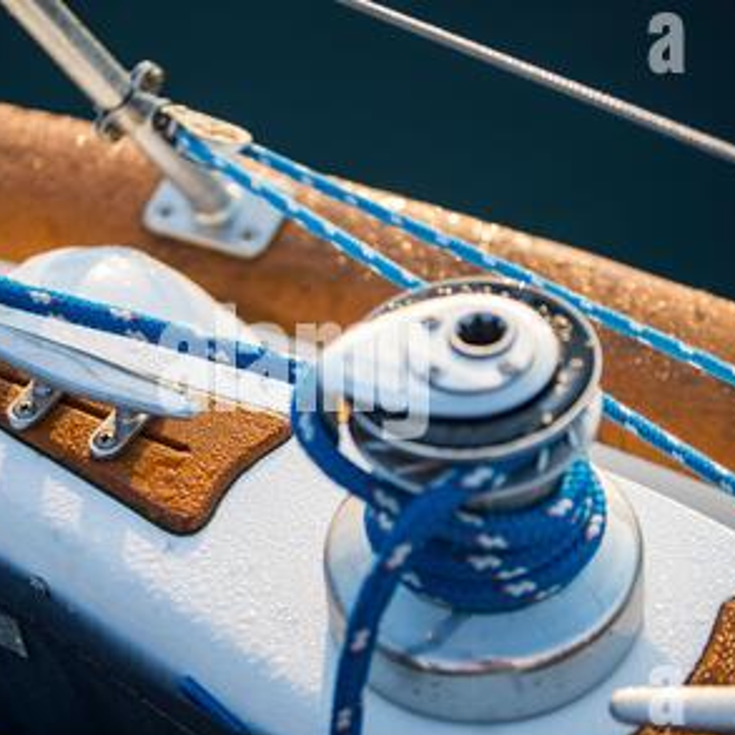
Bigger object, the chrome winch or the winch top cap? answer pls -> the chrome winch
Width of the chrome winch please. (in cm) -> roughly 11.9 centimetres
What's the camera's distance to the chrome winch? (in cm) -> roughly 88.9 centimetres
Is the stainless steel bracket at x=79, y=382 nearer to the camera than the winch top cap, or the other way round? -> the winch top cap
